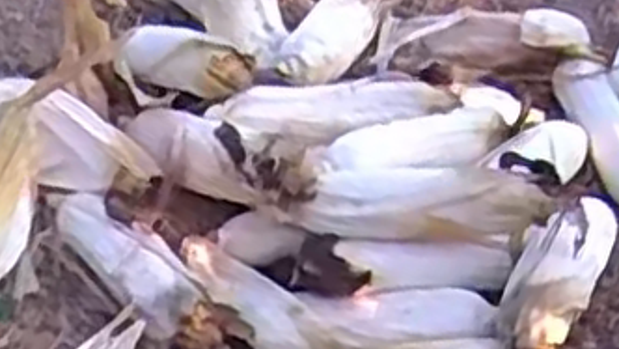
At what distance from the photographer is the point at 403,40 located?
4.325 ft

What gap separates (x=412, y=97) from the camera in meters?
1.176

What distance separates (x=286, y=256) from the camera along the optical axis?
1105mm

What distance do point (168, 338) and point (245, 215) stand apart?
0.164 meters

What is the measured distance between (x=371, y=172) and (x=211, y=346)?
0.225m

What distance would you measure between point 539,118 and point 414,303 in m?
0.289

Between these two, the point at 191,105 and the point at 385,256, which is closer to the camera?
the point at 385,256

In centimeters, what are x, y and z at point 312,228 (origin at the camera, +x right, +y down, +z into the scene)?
(0.3, 4.9, 106.0)

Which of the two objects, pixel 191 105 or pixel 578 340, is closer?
pixel 578 340

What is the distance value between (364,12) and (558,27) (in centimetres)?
22.8

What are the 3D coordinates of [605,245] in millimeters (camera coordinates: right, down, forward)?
(278, 67, 1080)

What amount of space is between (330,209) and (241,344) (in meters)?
0.142

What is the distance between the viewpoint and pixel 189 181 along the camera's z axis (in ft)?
3.721

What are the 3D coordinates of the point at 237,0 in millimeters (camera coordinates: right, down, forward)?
(-73, -179, 1217)

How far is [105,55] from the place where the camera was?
3.936 feet

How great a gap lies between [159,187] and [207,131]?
0.070 meters

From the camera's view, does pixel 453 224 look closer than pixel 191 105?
Yes

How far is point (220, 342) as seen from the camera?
1032mm

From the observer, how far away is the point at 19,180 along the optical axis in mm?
902

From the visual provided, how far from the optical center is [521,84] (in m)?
1.280

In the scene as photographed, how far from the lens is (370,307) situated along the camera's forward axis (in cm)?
105.4
